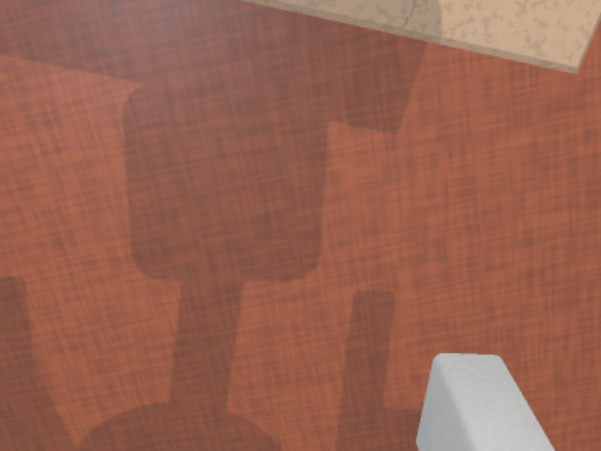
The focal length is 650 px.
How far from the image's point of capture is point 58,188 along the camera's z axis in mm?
148

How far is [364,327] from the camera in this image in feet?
0.573

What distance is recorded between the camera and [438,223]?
0.164 metres

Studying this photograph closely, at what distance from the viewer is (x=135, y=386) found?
0.571 feet

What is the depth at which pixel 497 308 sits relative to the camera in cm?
17.7

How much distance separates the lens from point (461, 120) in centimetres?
15.3

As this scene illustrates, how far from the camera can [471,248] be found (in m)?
0.168

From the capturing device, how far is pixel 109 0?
0.434 ft

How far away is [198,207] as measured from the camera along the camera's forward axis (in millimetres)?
154
